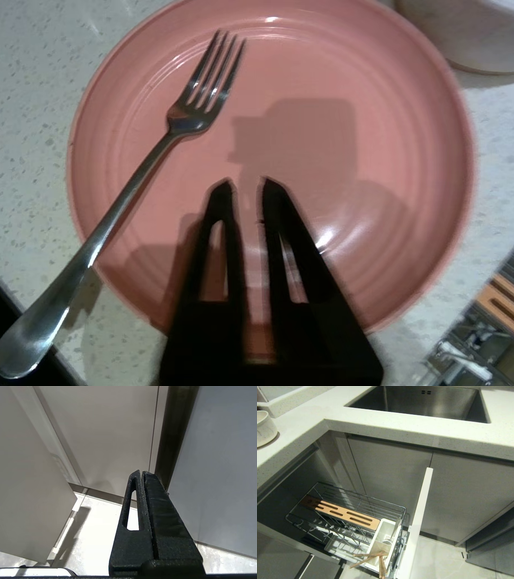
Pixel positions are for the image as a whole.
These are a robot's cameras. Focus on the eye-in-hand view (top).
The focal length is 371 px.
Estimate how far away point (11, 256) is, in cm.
21.0
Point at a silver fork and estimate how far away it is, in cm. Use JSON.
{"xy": [140, 179], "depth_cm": 19.6}
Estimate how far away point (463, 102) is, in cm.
16.7
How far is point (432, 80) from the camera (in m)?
0.176
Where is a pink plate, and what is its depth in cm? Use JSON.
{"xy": [329, 113], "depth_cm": 19.3}
